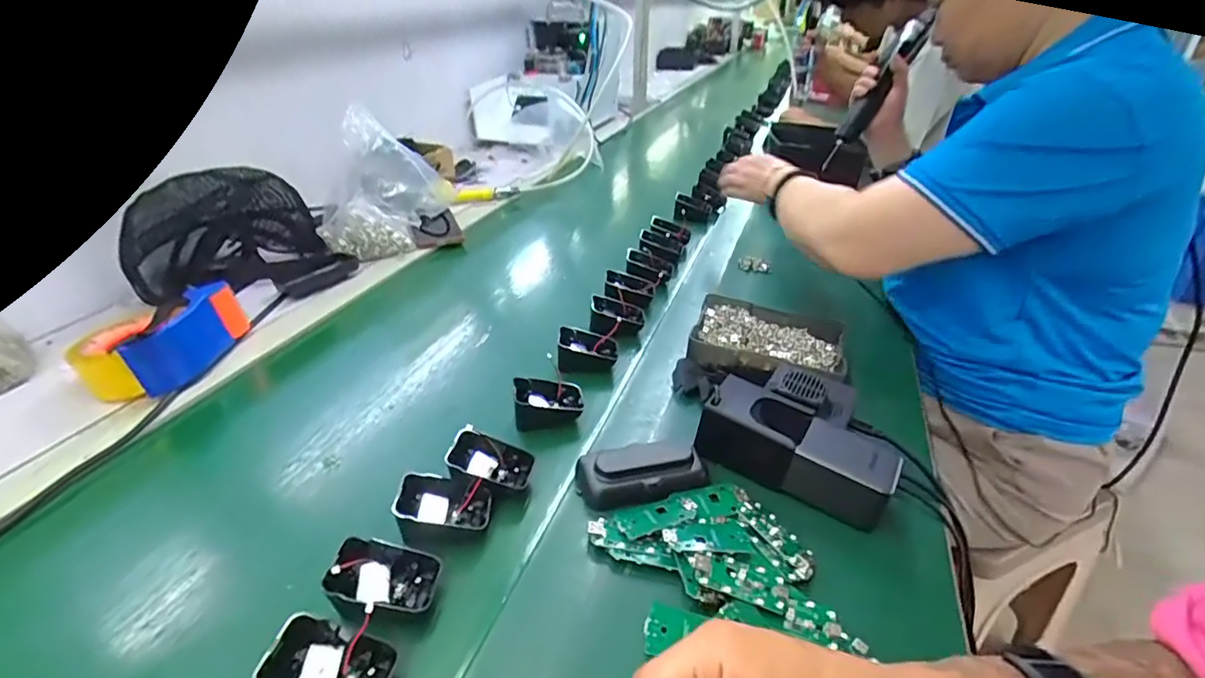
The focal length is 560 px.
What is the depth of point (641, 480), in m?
0.45
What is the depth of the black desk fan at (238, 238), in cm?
77.0
